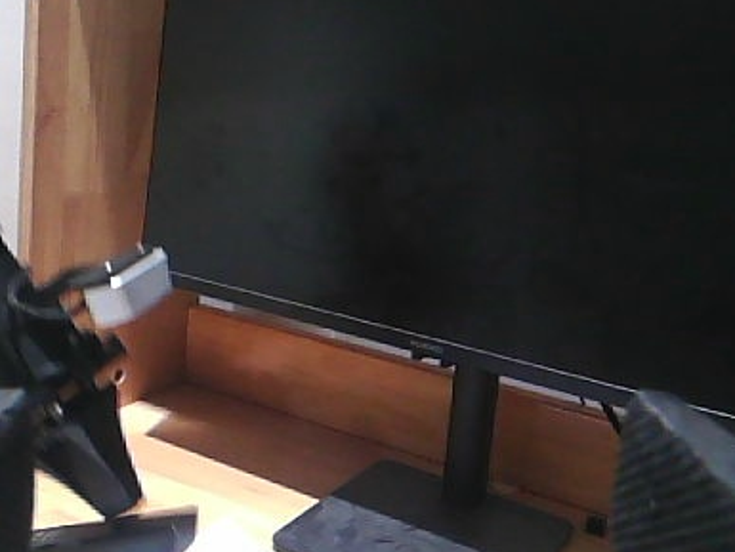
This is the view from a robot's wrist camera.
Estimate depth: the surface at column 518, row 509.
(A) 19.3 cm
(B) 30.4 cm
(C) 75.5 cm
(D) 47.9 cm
C
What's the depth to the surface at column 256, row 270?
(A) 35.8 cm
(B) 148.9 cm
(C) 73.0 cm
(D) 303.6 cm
C
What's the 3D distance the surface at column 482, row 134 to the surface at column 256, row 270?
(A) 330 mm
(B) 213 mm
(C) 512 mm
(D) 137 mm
B
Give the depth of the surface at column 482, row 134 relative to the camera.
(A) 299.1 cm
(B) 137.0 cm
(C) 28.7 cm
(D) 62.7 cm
D
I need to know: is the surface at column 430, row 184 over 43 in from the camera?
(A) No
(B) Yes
A
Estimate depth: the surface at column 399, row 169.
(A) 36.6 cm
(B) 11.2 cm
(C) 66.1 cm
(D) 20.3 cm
C
